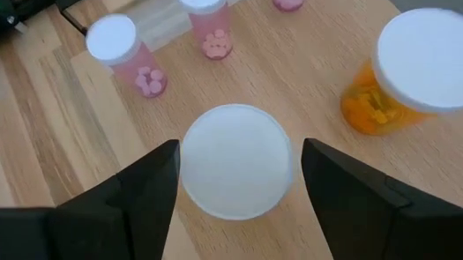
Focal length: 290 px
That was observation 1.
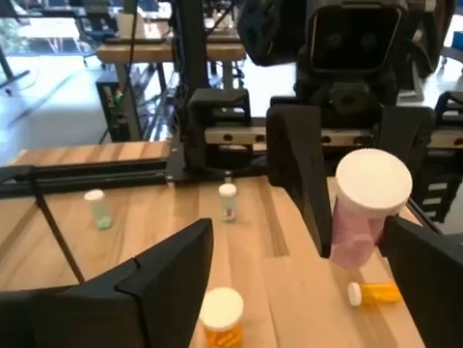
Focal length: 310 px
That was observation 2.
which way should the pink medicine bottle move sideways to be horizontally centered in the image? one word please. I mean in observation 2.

left

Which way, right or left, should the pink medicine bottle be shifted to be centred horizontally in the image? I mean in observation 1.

right

